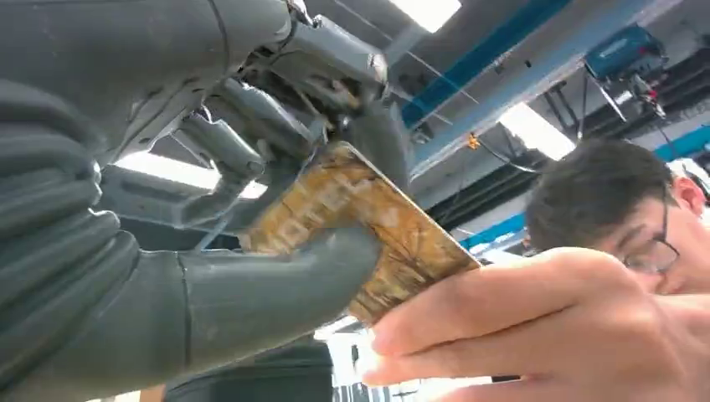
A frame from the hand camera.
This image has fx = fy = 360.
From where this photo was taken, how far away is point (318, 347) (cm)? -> About 58.0 cm.
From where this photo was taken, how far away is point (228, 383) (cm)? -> About 48.9 cm.
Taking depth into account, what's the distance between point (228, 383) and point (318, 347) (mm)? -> About 145 mm.
